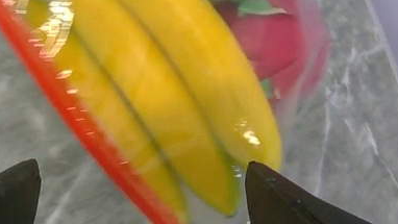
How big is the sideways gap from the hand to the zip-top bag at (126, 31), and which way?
Left: 1.1 centimetres.
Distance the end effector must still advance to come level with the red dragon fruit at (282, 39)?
About 13.1 centimetres.
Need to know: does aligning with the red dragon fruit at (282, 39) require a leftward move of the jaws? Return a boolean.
False
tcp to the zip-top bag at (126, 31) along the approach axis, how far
About 9.9 centimetres.
